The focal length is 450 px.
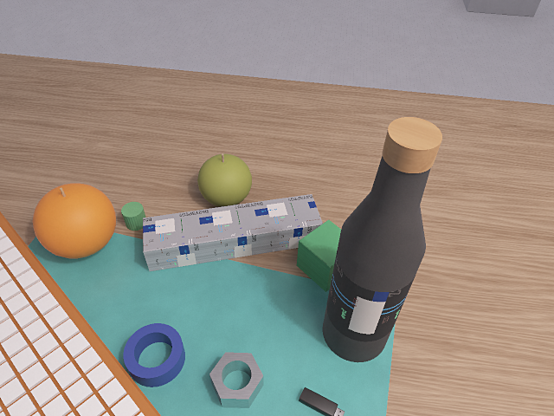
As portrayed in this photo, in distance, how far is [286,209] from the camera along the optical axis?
1.564 feet

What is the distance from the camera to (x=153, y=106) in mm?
660

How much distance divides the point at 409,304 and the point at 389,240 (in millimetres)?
181

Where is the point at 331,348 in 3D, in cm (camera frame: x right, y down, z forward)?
(4.9, 12.7, 40.3)

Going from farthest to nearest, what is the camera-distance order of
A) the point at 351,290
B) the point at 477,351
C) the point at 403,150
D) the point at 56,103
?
the point at 56,103
the point at 477,351
the point at 351,290
the point at 403,150

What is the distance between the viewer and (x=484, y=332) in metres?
0.422

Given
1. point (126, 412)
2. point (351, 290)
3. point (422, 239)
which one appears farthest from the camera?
point (126, 412)

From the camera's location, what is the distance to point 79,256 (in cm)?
44.7

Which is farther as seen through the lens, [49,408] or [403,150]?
[49,408]

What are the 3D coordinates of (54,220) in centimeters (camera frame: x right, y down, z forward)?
(-20.9, 1.2, 42.0)

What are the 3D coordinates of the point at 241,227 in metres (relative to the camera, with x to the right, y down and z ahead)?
(-0.036, 0.020, 0.458)

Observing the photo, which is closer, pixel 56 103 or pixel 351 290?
pixel 351 290

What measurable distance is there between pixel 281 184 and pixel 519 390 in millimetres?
323

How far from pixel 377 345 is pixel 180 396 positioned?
17.2cm

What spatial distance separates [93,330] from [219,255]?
0.137 meters

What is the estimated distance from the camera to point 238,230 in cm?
45.6

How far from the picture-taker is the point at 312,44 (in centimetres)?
254.4

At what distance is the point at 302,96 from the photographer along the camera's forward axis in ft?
2.248

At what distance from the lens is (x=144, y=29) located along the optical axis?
2633 mm

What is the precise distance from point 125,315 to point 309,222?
202mm

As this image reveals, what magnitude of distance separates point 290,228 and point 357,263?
16.2cm

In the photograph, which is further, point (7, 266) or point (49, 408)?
point (7, 266)

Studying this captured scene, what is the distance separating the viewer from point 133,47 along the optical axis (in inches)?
97.75
